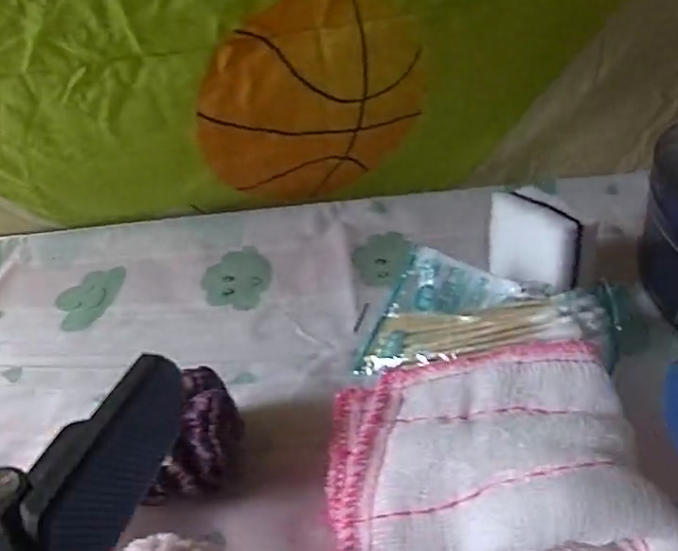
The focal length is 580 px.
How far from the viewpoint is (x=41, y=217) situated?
39.0 centimetres

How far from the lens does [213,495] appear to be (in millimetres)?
215

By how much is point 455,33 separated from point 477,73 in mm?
35

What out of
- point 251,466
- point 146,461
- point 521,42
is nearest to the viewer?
point 146,461

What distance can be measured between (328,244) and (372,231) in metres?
0.032

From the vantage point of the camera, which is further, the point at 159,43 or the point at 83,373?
the point at 159,43

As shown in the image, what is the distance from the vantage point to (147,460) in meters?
0.100

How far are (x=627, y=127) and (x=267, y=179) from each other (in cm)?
27.7

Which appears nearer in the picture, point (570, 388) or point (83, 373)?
point (570, 388)

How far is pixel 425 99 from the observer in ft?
1.183

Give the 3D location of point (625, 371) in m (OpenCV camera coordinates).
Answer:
(0.132, 0.049, 0.246)

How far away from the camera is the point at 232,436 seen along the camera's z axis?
21.5cm

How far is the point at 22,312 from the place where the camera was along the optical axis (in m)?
0.332

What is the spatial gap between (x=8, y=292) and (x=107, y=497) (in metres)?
0.329

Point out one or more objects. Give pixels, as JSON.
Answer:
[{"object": "folded towel", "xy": [495, 480]}]

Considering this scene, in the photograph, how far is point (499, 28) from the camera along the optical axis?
330 millimetres

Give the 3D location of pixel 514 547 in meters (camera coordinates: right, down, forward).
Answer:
(0.047, 0.079, 0.147)

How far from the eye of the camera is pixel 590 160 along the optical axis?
0.413 m
